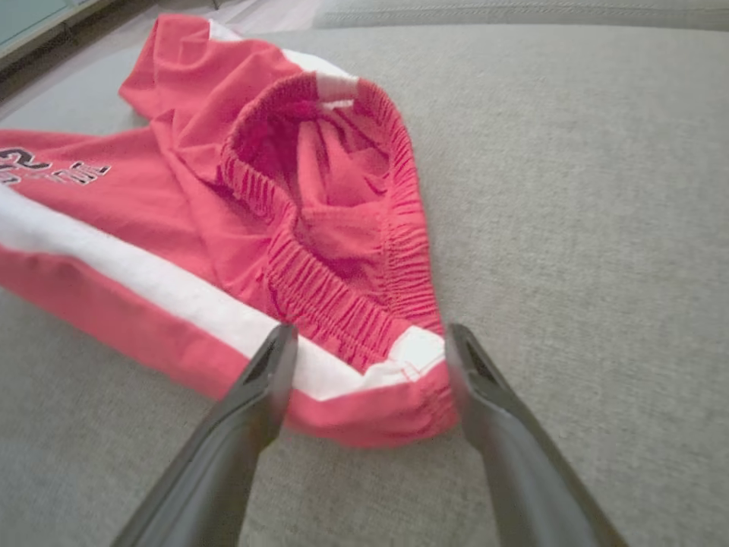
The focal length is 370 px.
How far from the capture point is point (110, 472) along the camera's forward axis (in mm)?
134

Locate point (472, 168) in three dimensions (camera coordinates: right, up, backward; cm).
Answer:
(5.2, 5.0, -18.3)

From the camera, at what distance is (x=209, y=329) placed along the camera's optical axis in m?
0.117

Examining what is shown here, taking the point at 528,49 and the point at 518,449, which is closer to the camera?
the point at 518,449

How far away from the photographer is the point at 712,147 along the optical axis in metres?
0.169

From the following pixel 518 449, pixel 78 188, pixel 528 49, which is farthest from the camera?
pixel 528 49

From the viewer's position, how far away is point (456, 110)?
0.706 feet

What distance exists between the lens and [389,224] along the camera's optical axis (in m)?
0.155

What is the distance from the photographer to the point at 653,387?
0.114 meters

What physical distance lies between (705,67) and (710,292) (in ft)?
0.545

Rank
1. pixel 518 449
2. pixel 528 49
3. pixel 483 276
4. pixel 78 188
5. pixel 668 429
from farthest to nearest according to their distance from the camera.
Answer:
pixel 528 49 > pixel 78 188 > pixel 483 276 > pixel 668 429 > pixel 518 449

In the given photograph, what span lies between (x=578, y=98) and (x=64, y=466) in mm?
296

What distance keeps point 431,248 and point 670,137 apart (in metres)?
0.128

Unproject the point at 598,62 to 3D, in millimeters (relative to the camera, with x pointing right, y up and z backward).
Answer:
(139, 125, -228)

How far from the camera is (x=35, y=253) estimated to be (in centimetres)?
13.1

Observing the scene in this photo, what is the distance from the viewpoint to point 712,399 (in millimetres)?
109

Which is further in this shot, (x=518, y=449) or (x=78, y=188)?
(x=78, y=188)

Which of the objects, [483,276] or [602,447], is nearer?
[602,447]

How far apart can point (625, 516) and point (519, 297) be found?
74 millimetres

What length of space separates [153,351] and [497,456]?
4.36 inches

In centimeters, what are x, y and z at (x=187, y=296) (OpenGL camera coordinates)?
(-5.8, -0.8, -12.2)

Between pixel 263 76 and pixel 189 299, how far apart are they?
0.545 feet

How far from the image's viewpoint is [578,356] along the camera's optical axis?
0.123m
